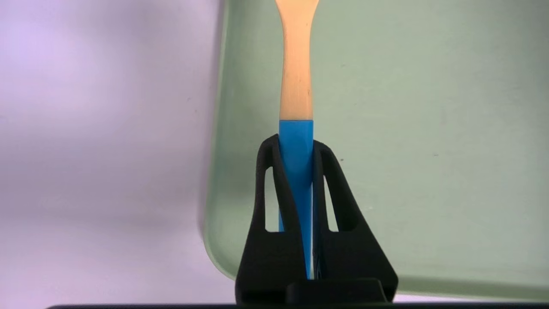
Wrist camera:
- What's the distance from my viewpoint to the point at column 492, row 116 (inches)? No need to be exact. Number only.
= 8
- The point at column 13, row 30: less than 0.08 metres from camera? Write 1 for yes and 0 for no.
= 0
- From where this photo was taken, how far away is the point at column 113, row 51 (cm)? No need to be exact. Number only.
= 18
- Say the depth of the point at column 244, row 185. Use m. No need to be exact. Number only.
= 0.19
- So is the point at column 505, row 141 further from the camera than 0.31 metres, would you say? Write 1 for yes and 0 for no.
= 0
